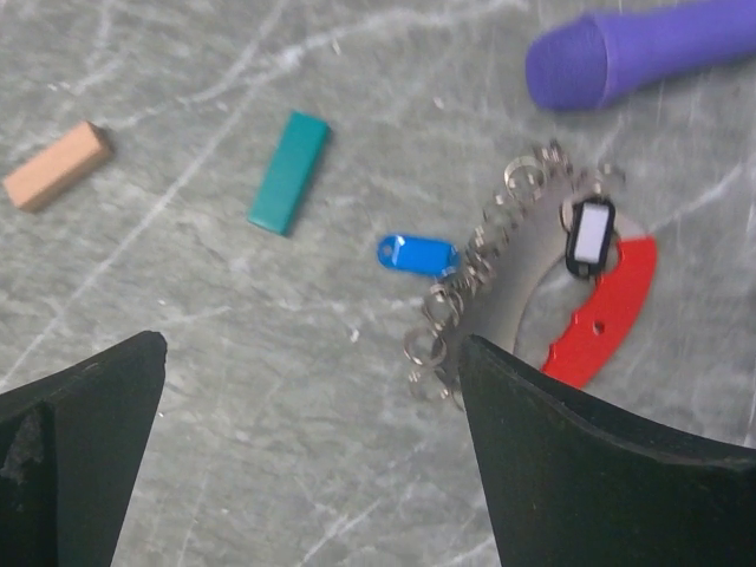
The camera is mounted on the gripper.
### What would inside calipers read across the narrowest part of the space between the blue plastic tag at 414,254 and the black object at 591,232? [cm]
6.0

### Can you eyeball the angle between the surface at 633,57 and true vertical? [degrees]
58

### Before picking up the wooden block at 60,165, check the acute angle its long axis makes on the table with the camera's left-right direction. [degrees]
32

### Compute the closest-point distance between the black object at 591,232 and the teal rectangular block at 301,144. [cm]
15.1

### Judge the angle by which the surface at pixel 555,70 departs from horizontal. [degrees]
56

